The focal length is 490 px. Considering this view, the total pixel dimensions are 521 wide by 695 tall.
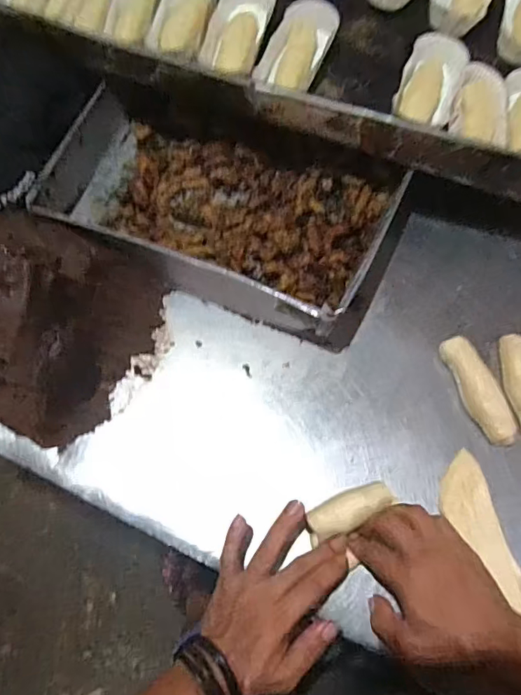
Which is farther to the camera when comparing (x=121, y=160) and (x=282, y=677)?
(x=121, y=160)

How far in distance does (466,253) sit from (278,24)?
34.2cm

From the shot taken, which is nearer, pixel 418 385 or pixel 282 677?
pixel 282 677

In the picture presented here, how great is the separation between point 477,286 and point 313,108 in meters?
0.261

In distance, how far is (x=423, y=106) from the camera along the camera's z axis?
22.70 inches

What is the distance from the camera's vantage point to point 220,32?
0.567 meters

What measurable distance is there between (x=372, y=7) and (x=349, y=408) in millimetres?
515

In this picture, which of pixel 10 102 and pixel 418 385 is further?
pixel 10 102

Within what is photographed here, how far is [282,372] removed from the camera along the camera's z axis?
0.514m

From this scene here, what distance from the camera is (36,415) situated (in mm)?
450

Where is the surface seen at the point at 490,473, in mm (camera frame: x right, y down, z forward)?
(217, 118, 462)

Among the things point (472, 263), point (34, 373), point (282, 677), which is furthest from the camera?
point (472, 263)

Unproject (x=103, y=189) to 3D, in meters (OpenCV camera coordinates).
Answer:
(-0.192, -0.193, 0.600)

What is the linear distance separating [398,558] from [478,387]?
188 mm

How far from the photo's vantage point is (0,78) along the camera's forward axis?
58.1 cm

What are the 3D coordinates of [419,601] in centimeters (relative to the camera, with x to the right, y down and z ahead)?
(11.7, 18.7, 36.1)

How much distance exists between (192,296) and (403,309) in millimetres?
232

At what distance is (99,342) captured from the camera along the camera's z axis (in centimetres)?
50.6

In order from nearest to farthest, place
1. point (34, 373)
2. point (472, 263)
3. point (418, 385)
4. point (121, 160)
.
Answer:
point (34, 373) < point (418, 385) < point (472, 263) < point (121, 160)

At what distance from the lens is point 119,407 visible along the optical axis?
1.632 ft

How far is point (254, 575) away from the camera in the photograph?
1.313ft

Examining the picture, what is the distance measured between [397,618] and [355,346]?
0.835 feet

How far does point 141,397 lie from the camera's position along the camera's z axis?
1.653 ft
